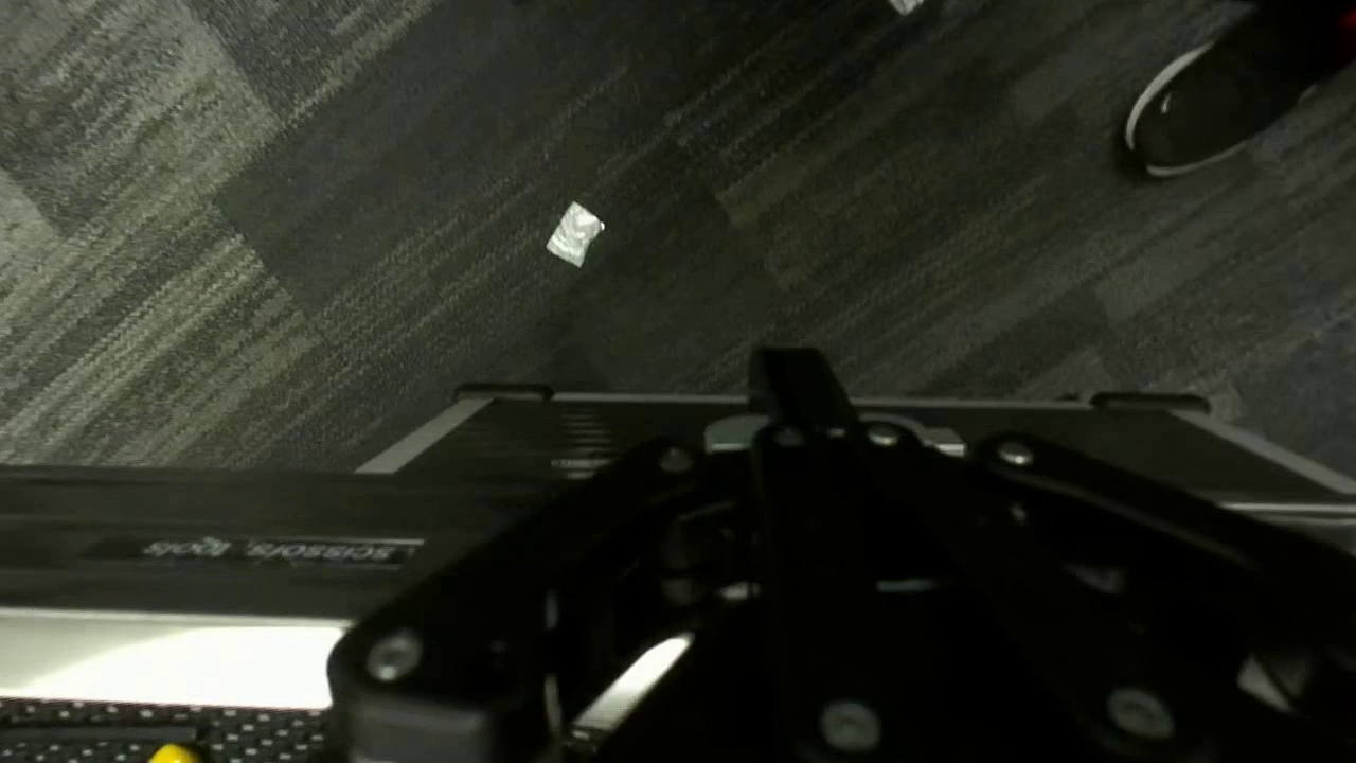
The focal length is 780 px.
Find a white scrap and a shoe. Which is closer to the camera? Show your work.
White scrap: at (574, 233), depth ≈ 97.9 cm
Shoe: at (1197, 110), depth ≈ 86.2 cm
Depths: 86.2 < 97.9
Closer: shoe
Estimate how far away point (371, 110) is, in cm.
96.7
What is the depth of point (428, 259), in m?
1.004
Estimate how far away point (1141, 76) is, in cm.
87.5
